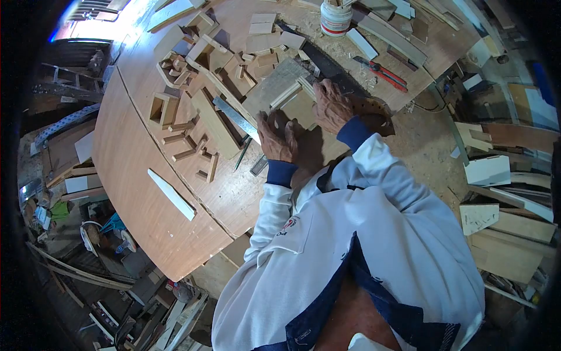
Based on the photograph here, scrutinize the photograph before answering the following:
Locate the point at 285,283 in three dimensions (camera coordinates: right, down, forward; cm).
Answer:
(-0.5, 11.9, 18.6)

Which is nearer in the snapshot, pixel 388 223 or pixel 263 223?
pixel 388 223

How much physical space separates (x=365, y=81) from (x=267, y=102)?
273mm

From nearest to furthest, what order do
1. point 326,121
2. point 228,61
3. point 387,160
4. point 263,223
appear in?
point 387,160 → point 326,121 → point 263,223 → point 228,61

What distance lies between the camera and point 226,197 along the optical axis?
1.912 ft

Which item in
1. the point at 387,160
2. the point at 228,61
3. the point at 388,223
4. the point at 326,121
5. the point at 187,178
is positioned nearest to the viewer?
the point at 388,223

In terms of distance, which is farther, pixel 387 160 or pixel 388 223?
pixel 387 160

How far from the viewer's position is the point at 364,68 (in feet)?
1.280

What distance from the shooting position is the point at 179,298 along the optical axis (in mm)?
1934

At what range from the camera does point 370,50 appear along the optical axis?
0.347 meters

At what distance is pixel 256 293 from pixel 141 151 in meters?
0.801

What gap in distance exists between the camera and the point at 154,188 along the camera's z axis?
25.18 inches

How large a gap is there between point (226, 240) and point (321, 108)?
0.574m

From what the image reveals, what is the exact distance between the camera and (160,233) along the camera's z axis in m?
0.730

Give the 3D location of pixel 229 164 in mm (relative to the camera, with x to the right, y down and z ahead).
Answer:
(-191, -55, 540)

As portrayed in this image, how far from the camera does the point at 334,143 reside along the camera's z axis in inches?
18.55

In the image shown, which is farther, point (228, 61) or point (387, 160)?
point (228, 61)

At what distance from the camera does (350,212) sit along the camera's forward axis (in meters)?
0.249

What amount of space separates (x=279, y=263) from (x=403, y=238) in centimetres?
16.1

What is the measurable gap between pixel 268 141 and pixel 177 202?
1.655 ft

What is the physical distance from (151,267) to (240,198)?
6.851 feet

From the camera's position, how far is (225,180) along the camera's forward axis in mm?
564

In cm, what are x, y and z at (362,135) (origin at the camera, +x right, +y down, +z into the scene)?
(14.3, -9.2, 33.0)
